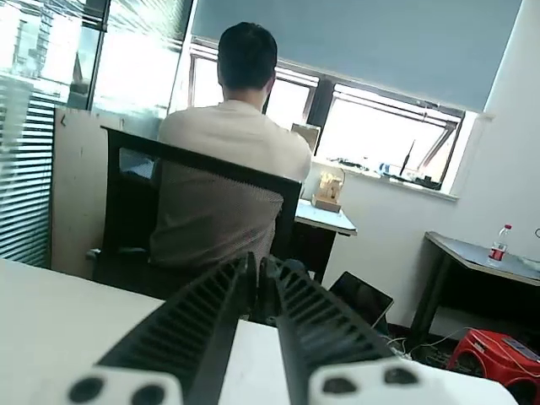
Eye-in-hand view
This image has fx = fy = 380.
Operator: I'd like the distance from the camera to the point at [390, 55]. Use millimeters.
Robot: Somewhere near 2184 mm.
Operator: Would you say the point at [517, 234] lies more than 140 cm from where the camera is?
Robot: yes
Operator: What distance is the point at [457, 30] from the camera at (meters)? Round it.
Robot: It's 2.14 m away.
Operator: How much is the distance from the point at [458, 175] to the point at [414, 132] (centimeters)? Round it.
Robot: My estimate is 37 cm.
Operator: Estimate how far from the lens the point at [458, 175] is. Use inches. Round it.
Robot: Estimated at 91 in.
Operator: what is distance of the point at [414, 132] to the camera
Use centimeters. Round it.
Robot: It's roughly 237 cm from the lens.
